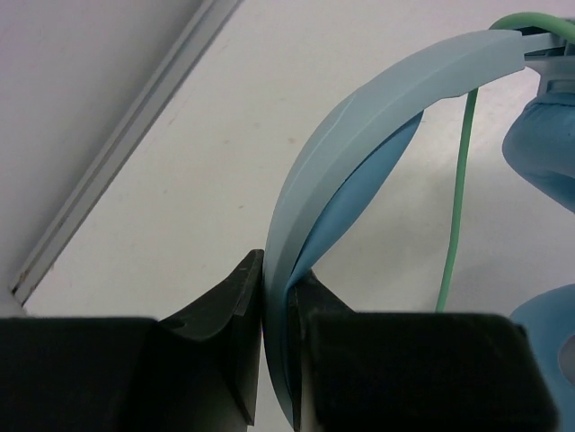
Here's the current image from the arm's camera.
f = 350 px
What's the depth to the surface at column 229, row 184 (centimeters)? 42 cm, roughly.
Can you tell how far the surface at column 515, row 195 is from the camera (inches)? It's roughly 13 in from the lens.
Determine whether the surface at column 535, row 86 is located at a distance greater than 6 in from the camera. Yes
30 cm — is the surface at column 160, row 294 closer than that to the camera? No
